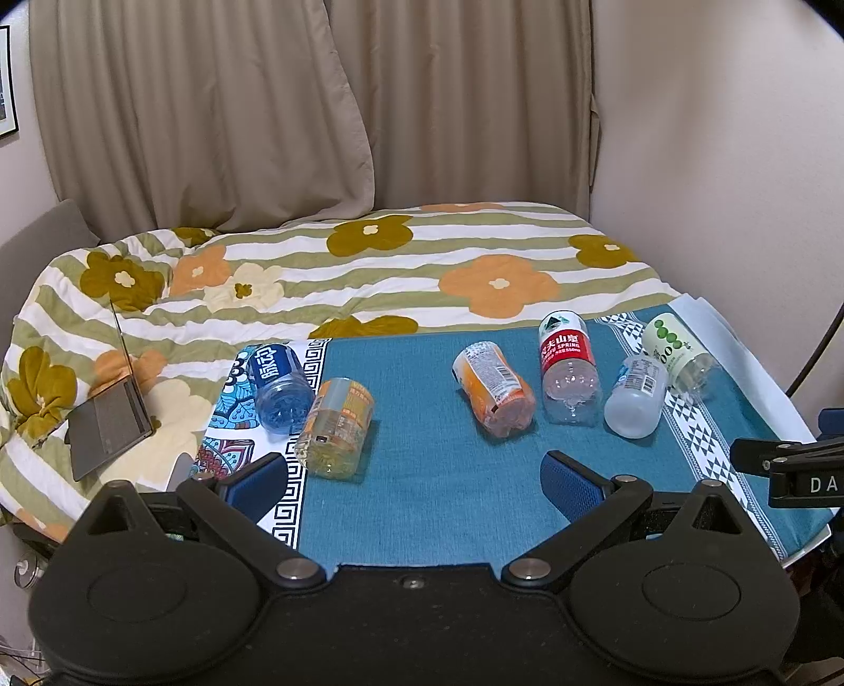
Please state where the open laptop is relative to the camera as three numbers (x, y, z) in meters, using axes x forward, y right, z down.
Answer: (0.666, -0.648, 0.099)
